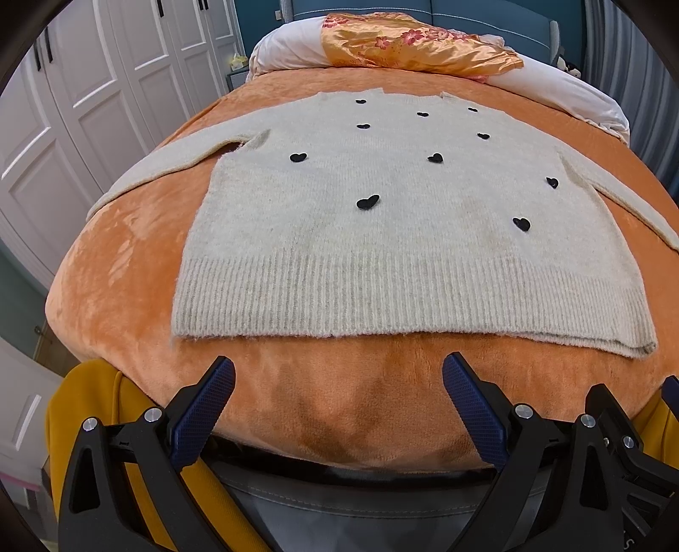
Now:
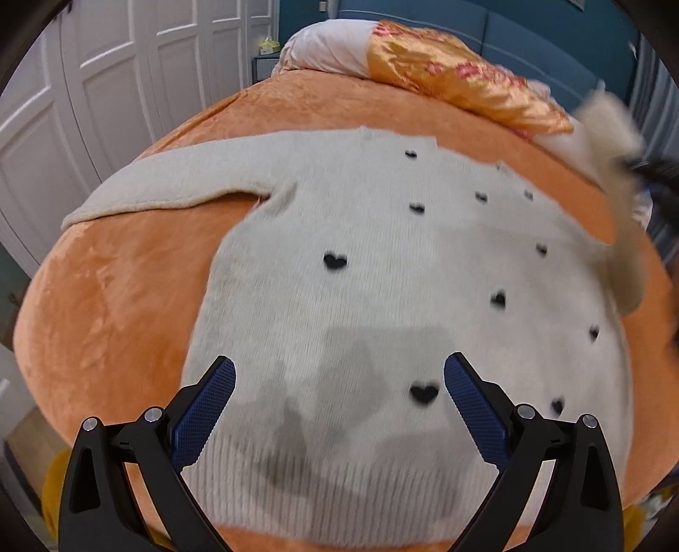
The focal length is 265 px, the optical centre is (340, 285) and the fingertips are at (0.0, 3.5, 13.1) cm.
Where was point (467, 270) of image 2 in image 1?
[406, 148]
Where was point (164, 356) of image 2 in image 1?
[176, 237]
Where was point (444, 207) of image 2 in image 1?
[388, 123]
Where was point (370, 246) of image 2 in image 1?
[325, 149]
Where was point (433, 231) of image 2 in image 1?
[376, 134]
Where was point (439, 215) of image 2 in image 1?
[382, 127]
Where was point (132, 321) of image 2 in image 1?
[153, 231]
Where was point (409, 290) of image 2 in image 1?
[355, 162]
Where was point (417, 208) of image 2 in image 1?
[363, 126]
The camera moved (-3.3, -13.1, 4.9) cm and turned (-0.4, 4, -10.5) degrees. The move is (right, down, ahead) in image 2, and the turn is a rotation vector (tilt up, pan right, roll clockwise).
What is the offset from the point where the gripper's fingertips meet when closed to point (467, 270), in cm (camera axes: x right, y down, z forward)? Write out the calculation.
Match in image 1: (406, 148)
Lens distortion: too large to triangulate
Estimated depth ≈ 22.3 cm
Right of the camera ≈ 11.7 cm
Down from the camera ≈ -1.4 cm
From the fingertips = (right, down, depth) - fingertips = (11.7, -1.4, 22.3) - (0.0, 3.5, 13.1) = (11.7, -4.9, 9.2) cm
Would closing now pinch that exact spot? no
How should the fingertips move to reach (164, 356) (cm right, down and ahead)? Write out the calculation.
Match in image 1: (176, 237)
Lens distortion: too large to triangulate
Estimated depth ≈ 16.6 cm
Right of the camera ≈ -13.6 cm
Down from the camera ≈ 5.4 cm
From the fingertips = (right, down, depth) - fingertips = (-13.6, 5.4, 16.6) - (0.0, 3.5, 13.1) = (-13.6, 1.9, 3.5) cm
Would closing now pinch that exact spot? no
